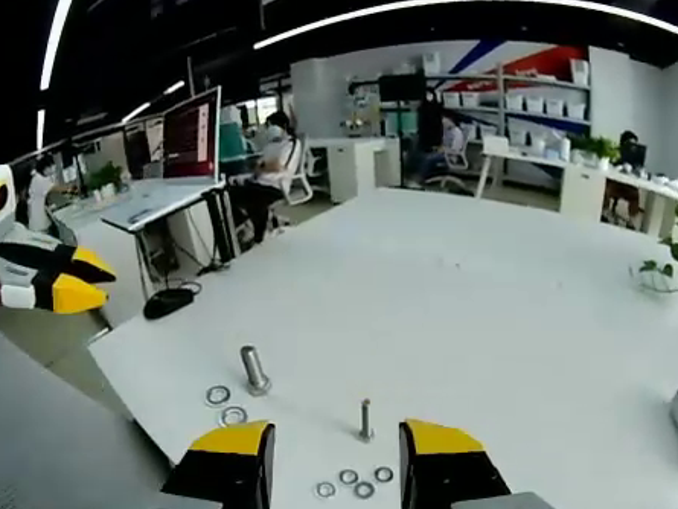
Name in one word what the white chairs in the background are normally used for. Sitting
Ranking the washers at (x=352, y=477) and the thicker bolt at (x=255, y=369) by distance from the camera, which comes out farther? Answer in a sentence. Ranking the washers at (x=352, y=477) and the thicker bolt at (x=255, y=369) by depth, the farther comes out as the thicker bolt.
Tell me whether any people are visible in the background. Yes, several people are visible in the background.
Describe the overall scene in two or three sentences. A large white table fills most of the view, with two bolts and several metal rings near the yellow-tipped gripper fingers. Behind it is an office or lab space with desks, a monitor, white chairs, green plants and people. Shelves of white bins stand along the far wall.
